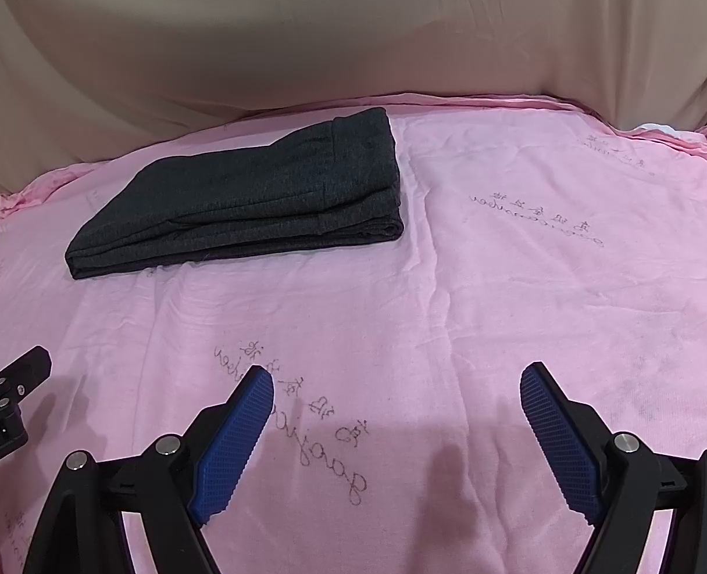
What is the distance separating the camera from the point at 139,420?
0.227 metres

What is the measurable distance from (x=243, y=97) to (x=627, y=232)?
424mm

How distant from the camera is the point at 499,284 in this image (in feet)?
0.815

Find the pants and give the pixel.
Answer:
[256,199]

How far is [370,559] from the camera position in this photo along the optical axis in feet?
0.494

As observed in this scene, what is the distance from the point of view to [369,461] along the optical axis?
197 mm

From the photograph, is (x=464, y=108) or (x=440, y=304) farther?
(x=464, y=108)

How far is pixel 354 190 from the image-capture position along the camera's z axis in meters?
0.259

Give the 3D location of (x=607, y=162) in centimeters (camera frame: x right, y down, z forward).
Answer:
(27.3, -13.6, 30.6)

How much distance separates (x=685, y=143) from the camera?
1.004ft

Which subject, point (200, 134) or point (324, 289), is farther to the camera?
point (200, 134)

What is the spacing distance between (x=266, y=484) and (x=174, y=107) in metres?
0.417

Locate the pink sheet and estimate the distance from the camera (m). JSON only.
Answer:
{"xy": [570, 292], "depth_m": 0.235}

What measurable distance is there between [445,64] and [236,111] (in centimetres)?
25.0

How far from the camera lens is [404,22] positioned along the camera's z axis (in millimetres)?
297

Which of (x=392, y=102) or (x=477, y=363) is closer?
(x=477, y=363)

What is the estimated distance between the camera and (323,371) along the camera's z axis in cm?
23.8

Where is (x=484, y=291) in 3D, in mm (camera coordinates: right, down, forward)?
(94, 4, 248)

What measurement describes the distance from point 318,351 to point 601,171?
0.329 m
